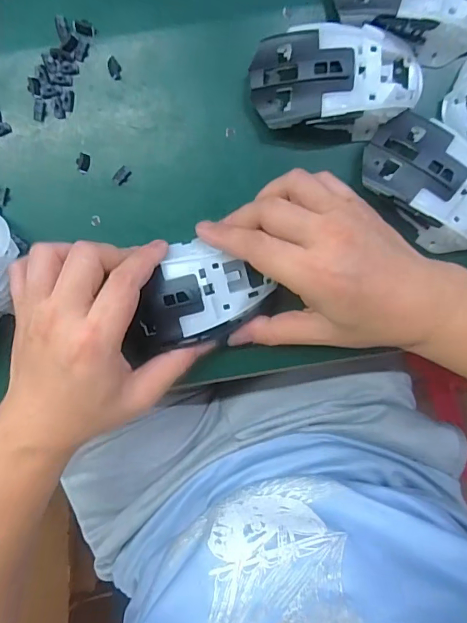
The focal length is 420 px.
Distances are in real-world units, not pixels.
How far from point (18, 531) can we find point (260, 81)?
32.6 cm

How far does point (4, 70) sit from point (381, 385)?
0.41 meters

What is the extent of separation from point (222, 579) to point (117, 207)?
0.27m

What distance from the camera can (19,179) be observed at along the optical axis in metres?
0.29

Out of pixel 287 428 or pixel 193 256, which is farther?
pixel 287 428

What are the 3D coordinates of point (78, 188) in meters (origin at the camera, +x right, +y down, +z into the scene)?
(-0.110, -0.087, 0.296)

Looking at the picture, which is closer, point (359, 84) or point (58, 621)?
point (359, 84)

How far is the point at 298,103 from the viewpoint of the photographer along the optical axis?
0.893 ft

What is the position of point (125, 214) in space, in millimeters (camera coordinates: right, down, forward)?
(-78, -70, 301)

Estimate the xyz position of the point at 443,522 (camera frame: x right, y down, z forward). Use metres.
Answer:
(0.154, 0.154, 0.305)

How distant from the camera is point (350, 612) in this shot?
0.838 ft

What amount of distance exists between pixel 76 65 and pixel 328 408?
13.85 inches

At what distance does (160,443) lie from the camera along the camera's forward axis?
41.3 cm

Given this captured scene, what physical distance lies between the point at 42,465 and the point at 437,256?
310 millimetres

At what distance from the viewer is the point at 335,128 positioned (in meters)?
0.30

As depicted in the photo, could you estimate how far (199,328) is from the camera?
28.2 cm

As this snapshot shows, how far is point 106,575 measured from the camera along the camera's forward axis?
1.418ft

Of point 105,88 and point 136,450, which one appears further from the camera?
point 136,450

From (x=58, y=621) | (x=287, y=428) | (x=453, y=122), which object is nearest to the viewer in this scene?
(x=453, y=122)

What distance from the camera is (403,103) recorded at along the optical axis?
11.34 inches

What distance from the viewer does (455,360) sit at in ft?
0.88

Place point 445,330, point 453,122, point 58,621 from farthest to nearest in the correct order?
point 58,621
point 453,122
point 445,330
